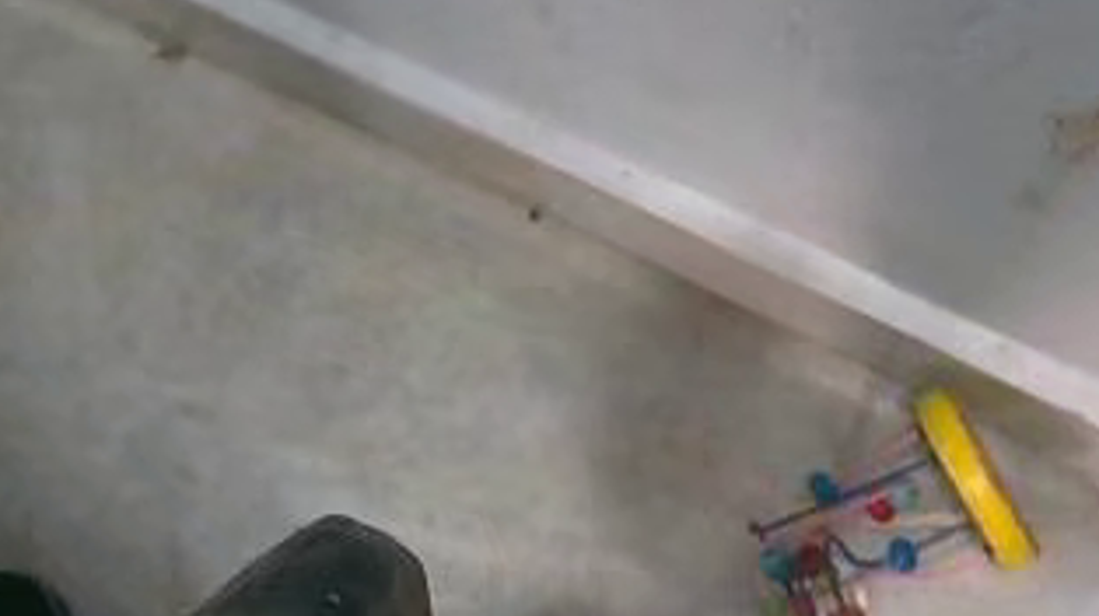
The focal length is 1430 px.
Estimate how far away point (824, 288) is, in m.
0.576
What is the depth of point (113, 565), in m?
0.665
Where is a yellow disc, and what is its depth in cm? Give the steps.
Pixel: (957, 446)
Edge pixels: (924, 392), (1023, 565)
Span in the image = √((1023 - 924)² + (565 - 392)²) = 199 px
True span ≈ 8.2 cm
Depth = focal length · true span / span in the image = 1430 · 8.2 / 199 = 58.9 cm
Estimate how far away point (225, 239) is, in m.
0.677
